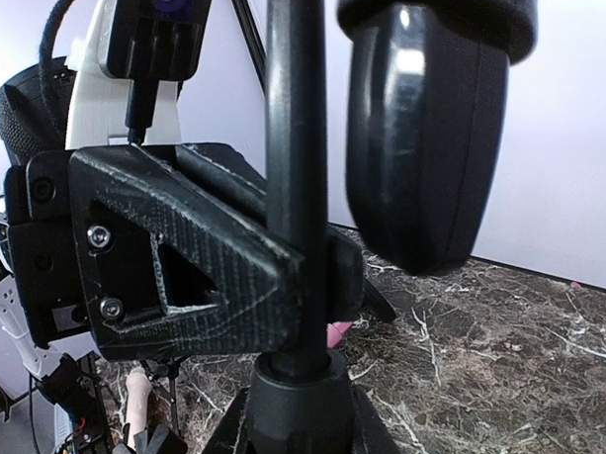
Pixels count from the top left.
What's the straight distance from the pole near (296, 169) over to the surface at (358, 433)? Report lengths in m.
0.062

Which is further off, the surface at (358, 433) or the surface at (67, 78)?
surface at (67, 78)

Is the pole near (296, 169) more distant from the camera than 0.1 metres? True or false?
False.

